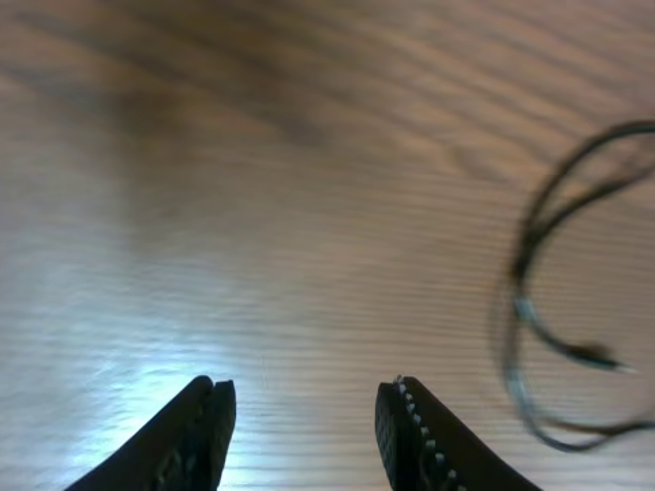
which is nearer, pixel <640, 336> or pixel <45, 190>
pixel <45, 190>

Find the depth of pixel <311, 283>. I need it in cm. Just the number.
19.1

Estimate how far from the lens pixel <107, 138> is. I need it in cm. Just the number.
15.3

How far do you reckon pixel <45, 190> is from pixel <107, 138>? I need it in cm. Just the number.
2.8

How far is pixel <438, 72> from where the picture was taken? I need it in cm. Just the number.
19.7

Please report the distance between the lens and pixel <26, 207>. I need it in cm. Just the number.
14.7

How far do you reckon pixel <438, 72> is from pixel <452, 434>? I need it in cm. Just the number.
16.7

What's the depth of pixel <452, 434> in this frame? I need it in cm. Just the number.
7.0

